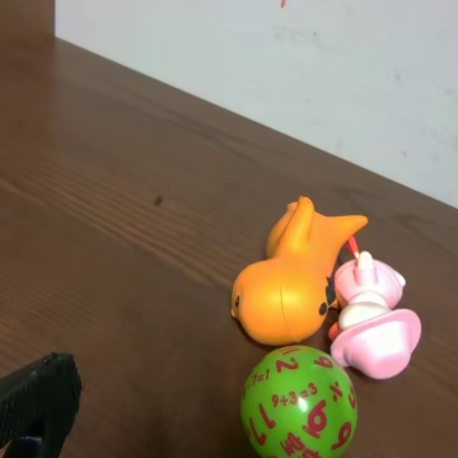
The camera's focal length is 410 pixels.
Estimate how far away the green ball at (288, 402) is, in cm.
22.5
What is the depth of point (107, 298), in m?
0.30
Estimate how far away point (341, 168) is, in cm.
58.8
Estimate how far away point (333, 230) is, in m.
0.34
